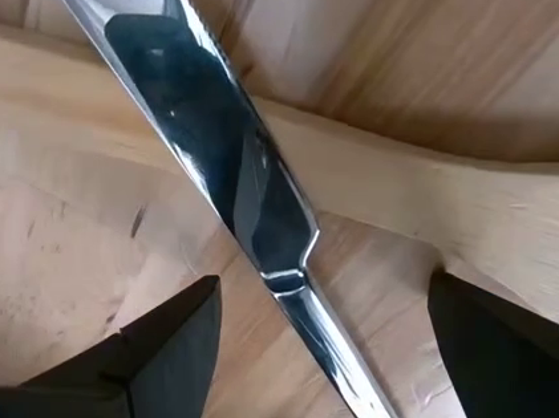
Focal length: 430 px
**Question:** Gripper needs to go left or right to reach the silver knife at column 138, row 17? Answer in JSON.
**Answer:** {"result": "left"}

